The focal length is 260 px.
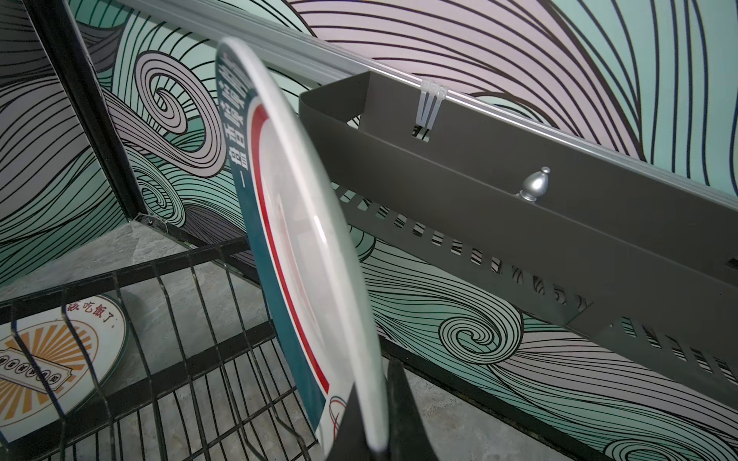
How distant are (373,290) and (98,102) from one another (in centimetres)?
55.2

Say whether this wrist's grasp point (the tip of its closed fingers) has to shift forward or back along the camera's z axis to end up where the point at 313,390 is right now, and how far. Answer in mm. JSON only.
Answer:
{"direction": "forward", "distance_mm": 73}

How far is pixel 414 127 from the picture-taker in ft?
0.813

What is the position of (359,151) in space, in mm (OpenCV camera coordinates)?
(-11, -39, 143)

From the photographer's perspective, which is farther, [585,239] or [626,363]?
[626,363]

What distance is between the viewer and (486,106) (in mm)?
226

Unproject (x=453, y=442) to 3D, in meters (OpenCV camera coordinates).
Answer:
(0.109, 0.298, 0.383)

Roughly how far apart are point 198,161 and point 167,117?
2.86 inches

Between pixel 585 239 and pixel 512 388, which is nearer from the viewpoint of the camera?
pixel 585 239

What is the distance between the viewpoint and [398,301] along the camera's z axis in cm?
44.5

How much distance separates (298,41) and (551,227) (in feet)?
0.875

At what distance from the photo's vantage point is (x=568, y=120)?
0.759 ft

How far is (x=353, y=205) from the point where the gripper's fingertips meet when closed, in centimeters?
10.3

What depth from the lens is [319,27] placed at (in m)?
0.265

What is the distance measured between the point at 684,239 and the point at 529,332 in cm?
21.7

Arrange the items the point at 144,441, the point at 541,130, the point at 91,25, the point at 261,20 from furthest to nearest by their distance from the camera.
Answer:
the point at 91,25
the point at 144,441
the point at 261,20
the point at 541,130

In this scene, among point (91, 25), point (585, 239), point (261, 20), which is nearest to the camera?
point (585, 239)

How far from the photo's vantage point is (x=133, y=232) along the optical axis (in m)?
0.511

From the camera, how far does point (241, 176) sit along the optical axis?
0.502ft

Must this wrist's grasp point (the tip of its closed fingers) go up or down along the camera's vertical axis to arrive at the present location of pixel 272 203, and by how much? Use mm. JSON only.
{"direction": "up", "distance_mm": 62}

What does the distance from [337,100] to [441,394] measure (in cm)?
44.0

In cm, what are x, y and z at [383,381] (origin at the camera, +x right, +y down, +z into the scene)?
(0.1, 3.5, 6.3)

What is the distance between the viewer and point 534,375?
0.416 m

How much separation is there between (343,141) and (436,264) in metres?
0.089

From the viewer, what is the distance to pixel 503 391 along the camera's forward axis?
1.500 ft

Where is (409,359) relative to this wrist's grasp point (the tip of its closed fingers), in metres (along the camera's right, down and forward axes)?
(0.058, 0.180, 0.388)
